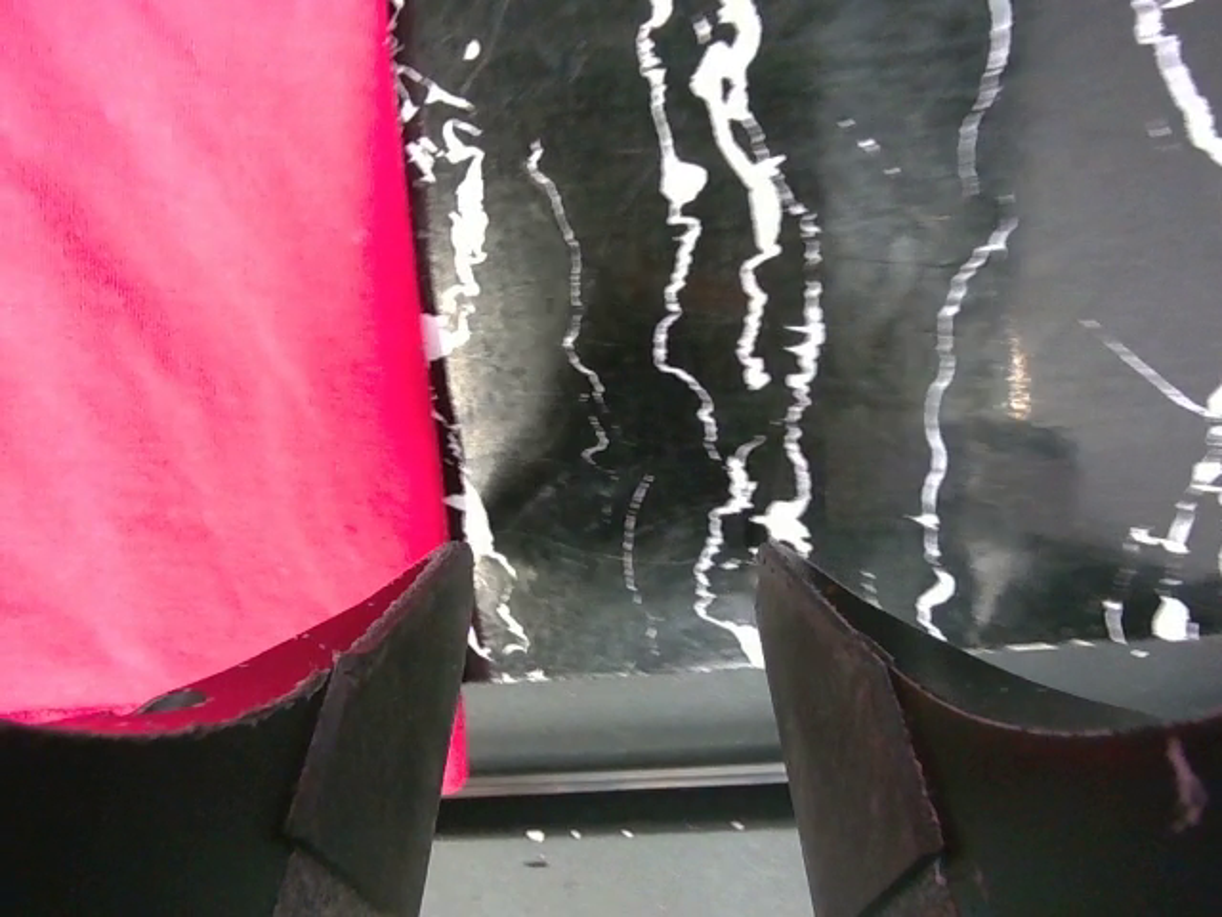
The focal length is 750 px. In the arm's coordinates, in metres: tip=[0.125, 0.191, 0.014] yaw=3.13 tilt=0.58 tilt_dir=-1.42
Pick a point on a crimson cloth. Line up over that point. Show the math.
Crimson cloth: pixel (222, 463)
Going straight down, the gripper lands at: (614, 546)
Error right in the image ≈ -0.079 m
Error up in the image ≈ 0.019 m
Image right, in the arm's axes = (cos(yaw), sin(yaw)) = (cos(3.13), sin(3.13)) = (-1.000, 0.012)
Image up, in the arm's axes = (-sin(yaw), cos(yaw)) = (-0.012, -1.000)
Move = error right * image right + error up * image up = -0.079 * (-1.000, 0.012) + 0.019 * (-0.012, -1.000) = (0.079, -0.020) m
Goal = tip + move = (0.125, 0.191) + (0.079, -0.020) = (0.204, 0.171) m
Length of the move = sqrt(0.079^2 + (-0.020)^2) = 0.081 m
Lined up already (within 0.02 m)? 0.081 >= 0.02, so no
